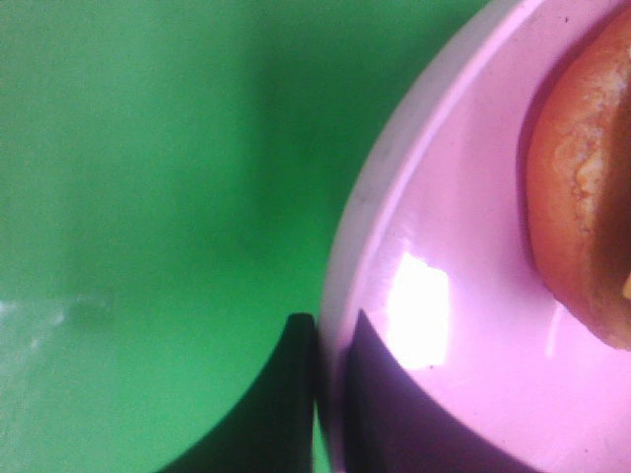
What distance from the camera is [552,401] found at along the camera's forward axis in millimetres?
155

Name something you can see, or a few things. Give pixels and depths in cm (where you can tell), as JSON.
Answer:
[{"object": "round pink plate", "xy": [389, 177]}, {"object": "golden-brown-bunned burger", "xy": [582, 177], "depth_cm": 12.3}]

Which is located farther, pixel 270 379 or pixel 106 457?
pixel 106 457

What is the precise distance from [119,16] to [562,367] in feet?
0.56

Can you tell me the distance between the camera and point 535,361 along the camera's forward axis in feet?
0.49

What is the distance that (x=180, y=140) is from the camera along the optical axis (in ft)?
0.52

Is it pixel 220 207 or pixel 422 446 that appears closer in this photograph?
pixel 422 446

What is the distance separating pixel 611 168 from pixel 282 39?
0.10 meters

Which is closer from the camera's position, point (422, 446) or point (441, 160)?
point (422, 446)

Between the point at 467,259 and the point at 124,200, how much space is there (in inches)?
4.14

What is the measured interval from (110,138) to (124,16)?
0.118ft

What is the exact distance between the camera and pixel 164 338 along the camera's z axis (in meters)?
0.17

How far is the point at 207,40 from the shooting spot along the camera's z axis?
0.16 m

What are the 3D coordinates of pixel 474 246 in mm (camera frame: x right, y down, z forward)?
(43, 8, 133)

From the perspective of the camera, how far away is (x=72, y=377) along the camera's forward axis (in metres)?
0.16

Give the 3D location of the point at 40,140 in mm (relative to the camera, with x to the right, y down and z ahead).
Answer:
(-80, -23, 144)

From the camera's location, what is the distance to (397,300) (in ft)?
0.40

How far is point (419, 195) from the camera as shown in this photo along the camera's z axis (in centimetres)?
12.0
